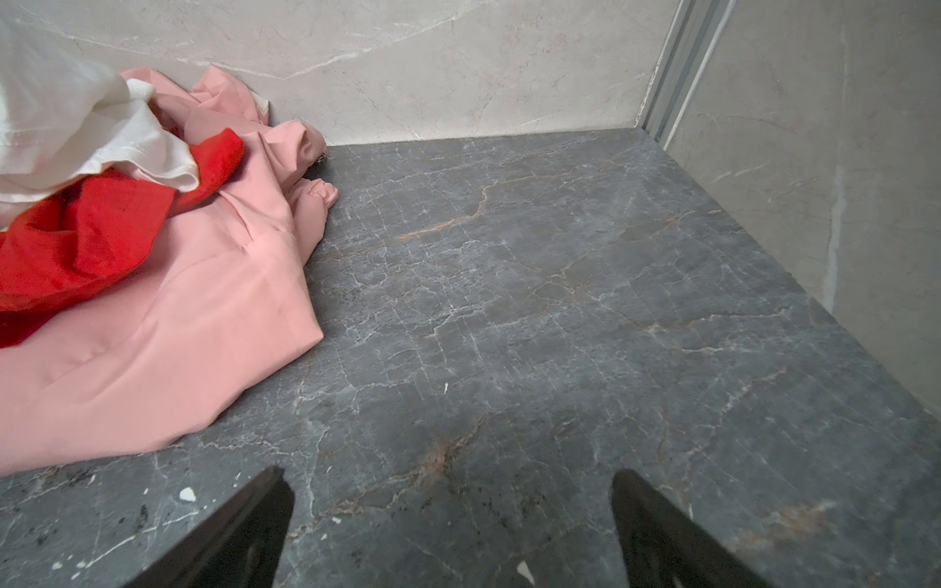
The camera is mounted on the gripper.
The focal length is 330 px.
If a grasp were aimed at the exact centre of this view, on which side of the white garment at 80,125 would the gripper close, right or left?

right

If a hand at the photo's centre retreats from the cloth at 135,366, does it go right or left?

right

